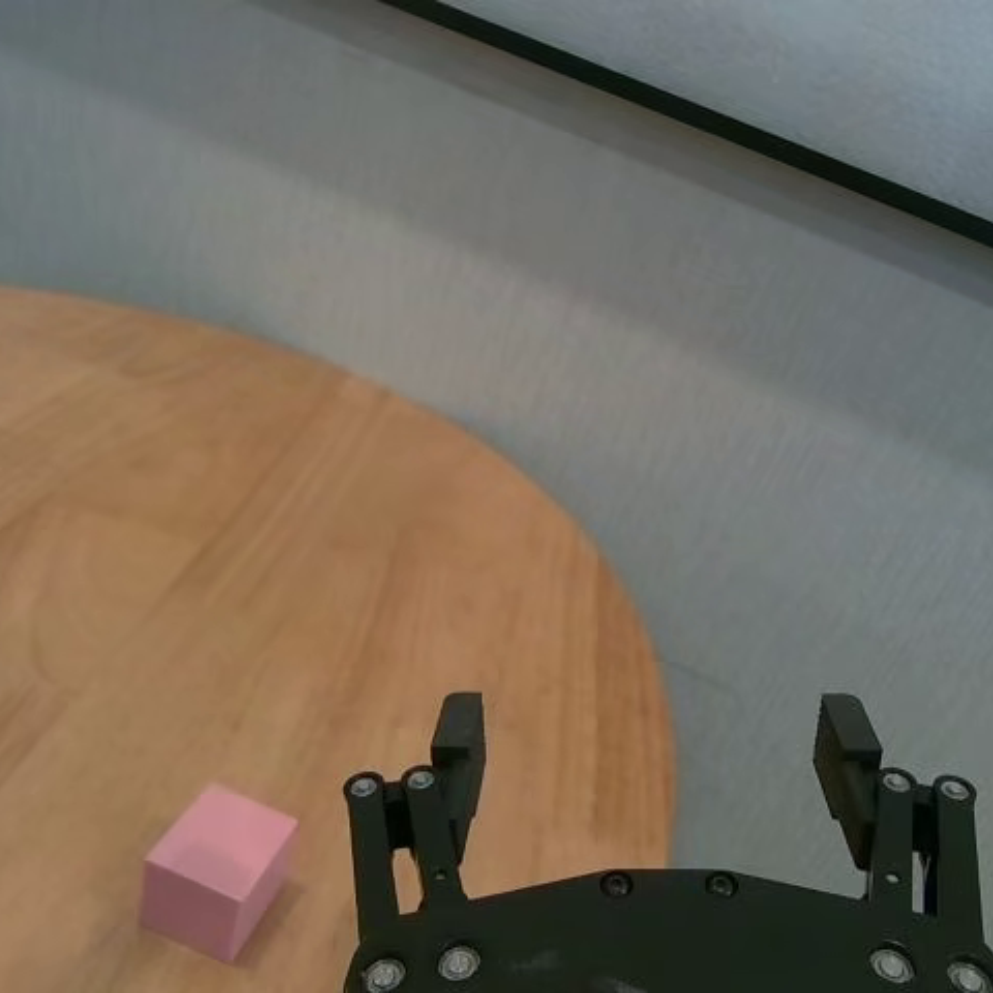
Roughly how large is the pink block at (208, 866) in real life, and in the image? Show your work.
Actual span ~ 3.7 cm
Endpoints: (157, 843), (274, 897)
Span in the image = sqrt((274 - 157)**2 + (897 - 843)**2) = 129 px
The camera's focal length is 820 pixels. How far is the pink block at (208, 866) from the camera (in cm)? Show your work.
Depth = focal length * actual span / span in the image = 820 * 3.7 / 129 = 23.5 cm
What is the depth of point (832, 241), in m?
0.477
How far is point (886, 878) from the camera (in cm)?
11.9
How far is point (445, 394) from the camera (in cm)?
58.7
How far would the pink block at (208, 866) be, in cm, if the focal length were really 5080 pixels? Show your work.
Depth = focal length * actual span / span in the image = 5080 * 3.7 / 129 = 145.7 cm
